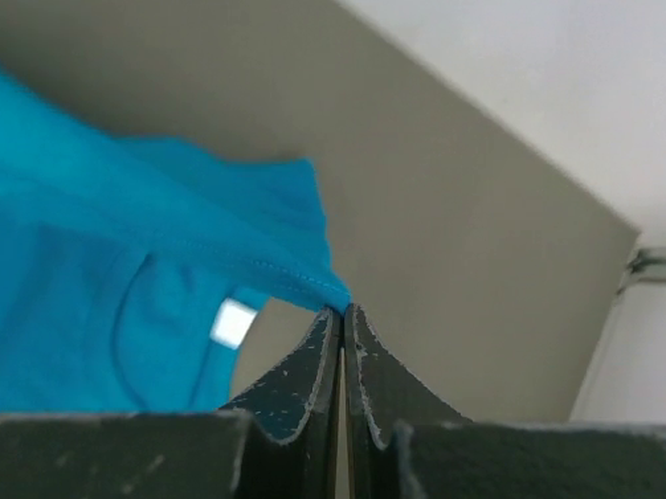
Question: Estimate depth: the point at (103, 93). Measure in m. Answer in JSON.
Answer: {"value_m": 0.340}

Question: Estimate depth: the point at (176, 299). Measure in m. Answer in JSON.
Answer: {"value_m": 0.349}

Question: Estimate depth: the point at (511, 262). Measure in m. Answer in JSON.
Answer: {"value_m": 0.446}

